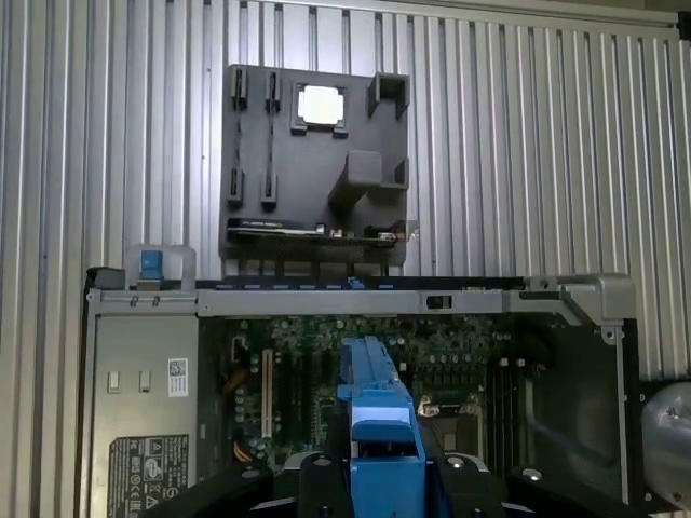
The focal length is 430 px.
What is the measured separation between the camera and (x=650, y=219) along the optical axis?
55.2 cm

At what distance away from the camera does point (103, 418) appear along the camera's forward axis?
27.8cm

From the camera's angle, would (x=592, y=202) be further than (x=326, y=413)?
Yes

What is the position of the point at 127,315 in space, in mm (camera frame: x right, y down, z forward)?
(-145, 35, 283)

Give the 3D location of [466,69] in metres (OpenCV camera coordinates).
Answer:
(0.152, -0.242, 0.525)

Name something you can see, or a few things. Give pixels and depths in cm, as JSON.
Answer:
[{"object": "green circuit board", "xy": [308, 362], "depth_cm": 44.5}]

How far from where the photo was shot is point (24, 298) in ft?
1.40

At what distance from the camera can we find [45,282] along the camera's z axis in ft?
1.42

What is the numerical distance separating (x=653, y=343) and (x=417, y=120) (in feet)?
1.36

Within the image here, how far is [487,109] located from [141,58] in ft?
1.34

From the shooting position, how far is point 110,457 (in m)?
0.28

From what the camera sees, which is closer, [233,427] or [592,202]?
[233,427]

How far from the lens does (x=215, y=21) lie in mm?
480

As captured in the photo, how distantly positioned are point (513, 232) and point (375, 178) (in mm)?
255

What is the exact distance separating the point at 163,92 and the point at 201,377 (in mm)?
331

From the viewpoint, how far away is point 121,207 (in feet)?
1.47

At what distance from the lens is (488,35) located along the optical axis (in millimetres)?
536

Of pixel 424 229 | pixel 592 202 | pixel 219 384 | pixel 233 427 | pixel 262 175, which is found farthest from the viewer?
pixel 592 202
